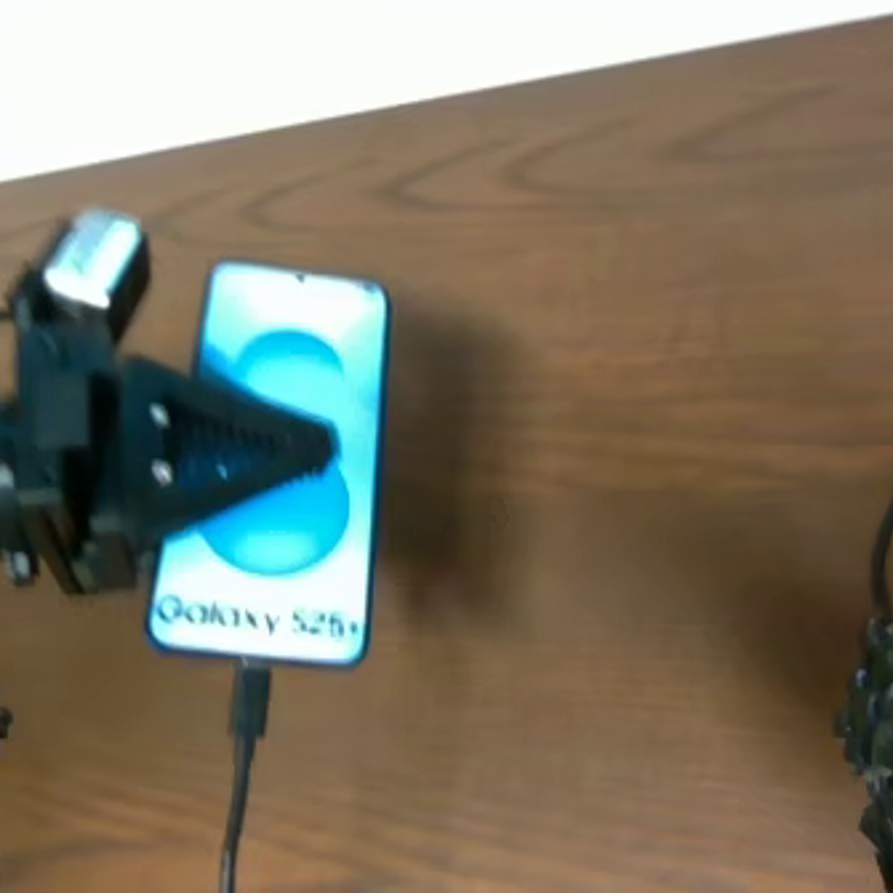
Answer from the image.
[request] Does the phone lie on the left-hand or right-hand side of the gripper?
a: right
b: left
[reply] b
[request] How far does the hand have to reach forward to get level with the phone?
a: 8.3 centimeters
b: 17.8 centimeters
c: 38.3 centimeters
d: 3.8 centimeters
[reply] b
